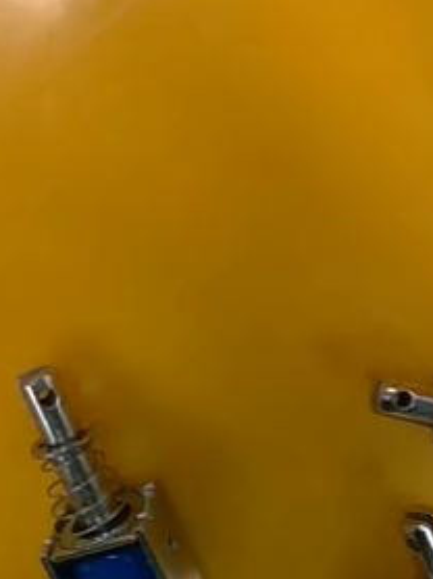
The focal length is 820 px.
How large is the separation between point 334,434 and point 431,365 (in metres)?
0.017

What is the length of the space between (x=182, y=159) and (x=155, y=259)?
0.045 ft

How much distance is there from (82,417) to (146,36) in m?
0.052

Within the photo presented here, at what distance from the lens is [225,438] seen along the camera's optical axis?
0.118 m

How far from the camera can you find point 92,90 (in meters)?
0.103

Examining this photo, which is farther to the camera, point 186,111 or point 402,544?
point 402,544

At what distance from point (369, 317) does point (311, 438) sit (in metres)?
0.020

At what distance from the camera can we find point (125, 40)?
101 millimetres

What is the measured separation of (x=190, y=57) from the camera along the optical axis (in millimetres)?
103

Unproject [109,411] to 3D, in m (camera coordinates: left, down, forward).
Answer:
(0.015, 0.017, 0.115)

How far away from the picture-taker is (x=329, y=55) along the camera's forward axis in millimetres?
104

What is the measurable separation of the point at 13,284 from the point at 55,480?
0.030 meters

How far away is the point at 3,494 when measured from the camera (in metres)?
0.119

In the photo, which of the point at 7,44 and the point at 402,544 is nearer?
the point at 7,44

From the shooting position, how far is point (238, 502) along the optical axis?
12.1 cm

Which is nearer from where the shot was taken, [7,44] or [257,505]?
[7,44]

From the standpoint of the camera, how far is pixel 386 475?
12.1cm

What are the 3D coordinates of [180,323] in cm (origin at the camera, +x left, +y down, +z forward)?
(0.5, 0.5, 11.2)

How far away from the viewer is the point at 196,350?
114 mm

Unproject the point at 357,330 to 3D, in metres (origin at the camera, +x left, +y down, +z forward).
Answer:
(-0.019, 0.006, 0.115)

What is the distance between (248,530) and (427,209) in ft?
0.175
